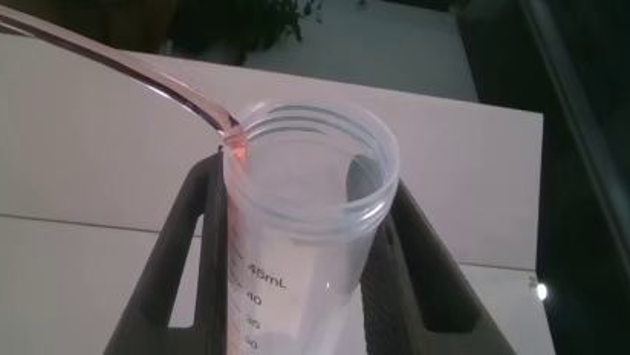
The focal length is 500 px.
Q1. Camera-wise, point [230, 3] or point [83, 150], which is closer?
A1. point [83, 150]

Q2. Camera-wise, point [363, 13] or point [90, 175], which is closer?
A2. point [90, 175]

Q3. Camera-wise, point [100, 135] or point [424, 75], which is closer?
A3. point [100, 135]

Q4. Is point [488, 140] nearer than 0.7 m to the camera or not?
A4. no

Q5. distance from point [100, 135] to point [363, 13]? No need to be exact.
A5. 4.0 m

